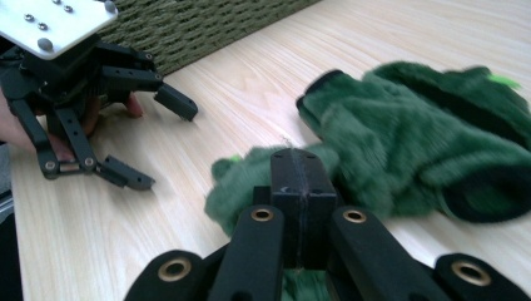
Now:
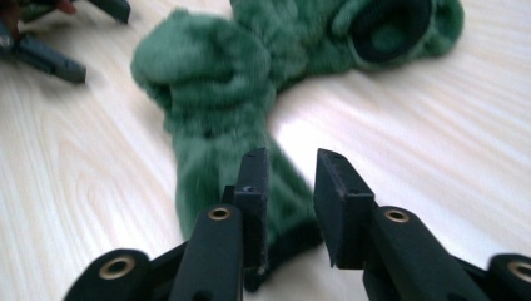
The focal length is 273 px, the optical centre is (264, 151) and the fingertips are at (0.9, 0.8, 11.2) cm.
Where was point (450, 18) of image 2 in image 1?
out of view
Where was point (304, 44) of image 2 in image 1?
[394, 194]
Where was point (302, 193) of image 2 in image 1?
out of view
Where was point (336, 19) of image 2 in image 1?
[428, 172]
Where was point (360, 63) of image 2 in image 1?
[448, 213]
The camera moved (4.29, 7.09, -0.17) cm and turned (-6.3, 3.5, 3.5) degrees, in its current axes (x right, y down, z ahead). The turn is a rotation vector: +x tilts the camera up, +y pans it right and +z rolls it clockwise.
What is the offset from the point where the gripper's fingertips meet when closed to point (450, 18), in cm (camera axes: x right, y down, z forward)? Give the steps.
Match in image 1: out of view, so can't triangulate
Estimated depth ≈ 18.1 cm
Right of the camera ≈ 12.5 cm
Down from the camera ≈ -8.9 cm
From the fingertips = (right, down, depth) - fingertips = (12.5, -8.9, 18.1) - (0.9, 0.8, 11.2) = (11.6, -9.7, 6.9) cm
Between the fingers? no
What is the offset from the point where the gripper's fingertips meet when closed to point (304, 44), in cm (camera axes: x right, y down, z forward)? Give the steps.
Match in image 1: (394, 194)
Lens distortion: small
Without the rotation = (394, 194) rotated by (6.3, -3.5, -3.5) degrees = (374, 156)
Disparity in y = 156 - 44 = 112 px
Pixels from centre = 156 - 151 = 5 px
Depth = (focal length · move down - pixels from centre · move ahead) / disparity = (273 · 7.09 - 5 · (-0.17)) / 112 = (1935.57 - (-0.85)) / 112 = 1936.42 / 112 = 17.3 cm
Right of the camera = (x - centre x) · depth / focal length = (304 - 264) · 17.3 / 273 = 2.5 cm
Down from the camera = (y - centre y) · depth / focal length = (44 - 151) · 17.3 / 273 = -6.8 cm
From the fingertips = (right, down, depth) - fingertips = (2.5, -6.8, 17.3) - (0.9, 0.8, 11.2) = (1.6, -7.6, 6.1) cm
Between the fingers? no
